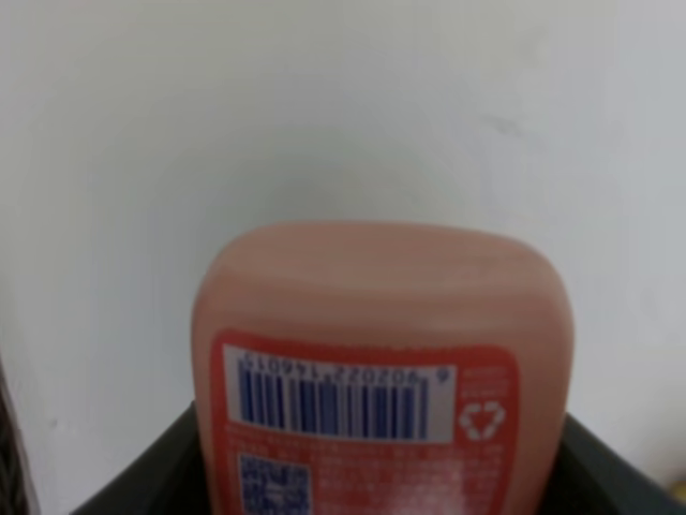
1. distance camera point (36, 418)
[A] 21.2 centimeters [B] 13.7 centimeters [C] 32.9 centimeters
A
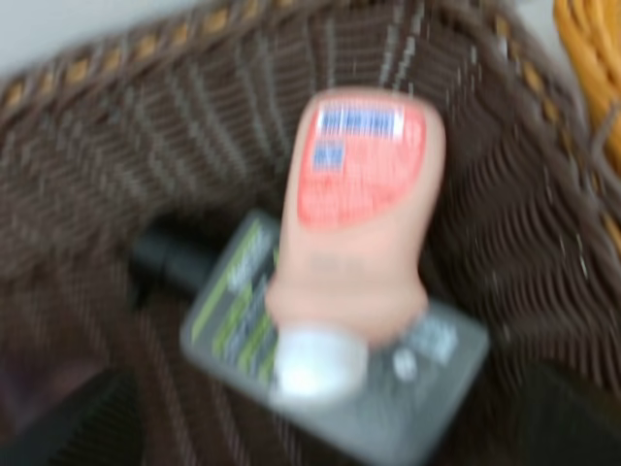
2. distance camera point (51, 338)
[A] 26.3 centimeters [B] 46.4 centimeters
A
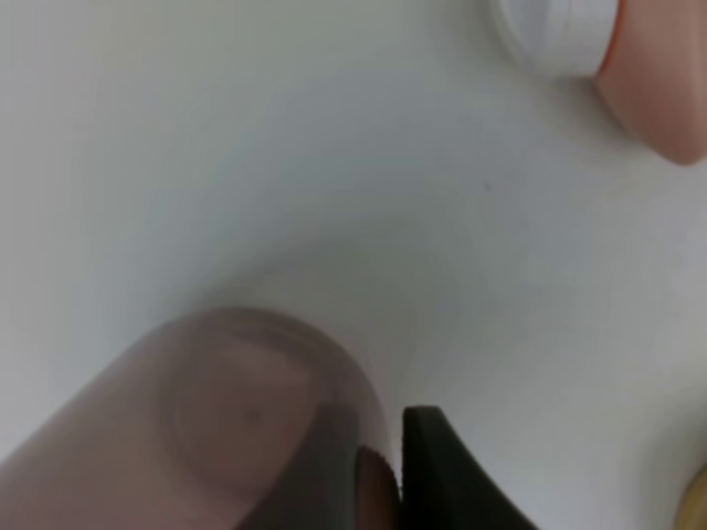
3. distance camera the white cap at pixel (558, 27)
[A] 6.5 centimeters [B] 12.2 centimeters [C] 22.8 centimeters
B
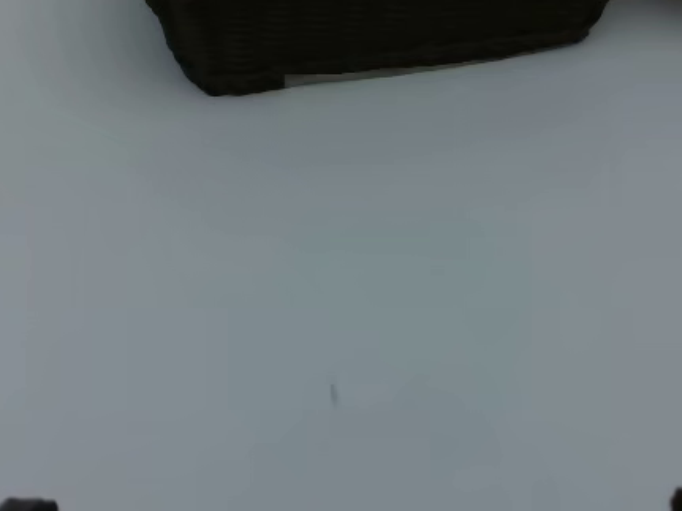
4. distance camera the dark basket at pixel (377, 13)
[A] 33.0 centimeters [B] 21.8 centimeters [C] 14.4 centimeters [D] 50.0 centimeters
D
